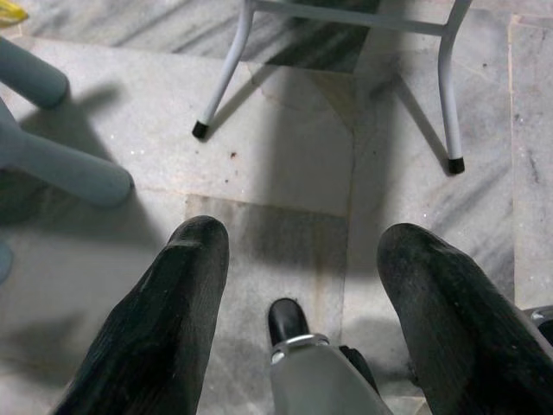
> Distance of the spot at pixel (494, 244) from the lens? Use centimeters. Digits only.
66.5
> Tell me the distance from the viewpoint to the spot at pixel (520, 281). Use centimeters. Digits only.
65.6
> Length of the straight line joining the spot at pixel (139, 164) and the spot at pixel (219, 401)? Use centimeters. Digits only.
46.4
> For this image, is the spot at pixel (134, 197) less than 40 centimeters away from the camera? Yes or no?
no
